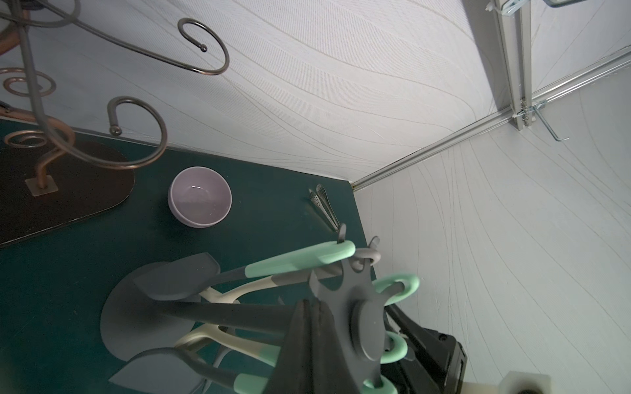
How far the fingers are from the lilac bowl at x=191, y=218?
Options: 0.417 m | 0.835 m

0.417 m

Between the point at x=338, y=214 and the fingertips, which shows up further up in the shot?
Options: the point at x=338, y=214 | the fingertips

the point at x=338, y=214

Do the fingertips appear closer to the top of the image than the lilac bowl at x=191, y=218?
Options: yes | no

no

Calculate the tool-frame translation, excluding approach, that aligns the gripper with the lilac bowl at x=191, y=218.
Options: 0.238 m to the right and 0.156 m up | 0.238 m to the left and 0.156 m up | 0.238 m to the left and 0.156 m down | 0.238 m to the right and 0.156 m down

0.238 m to the left and 0.156 m down

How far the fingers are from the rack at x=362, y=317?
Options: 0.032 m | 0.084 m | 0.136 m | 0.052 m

0.032 m

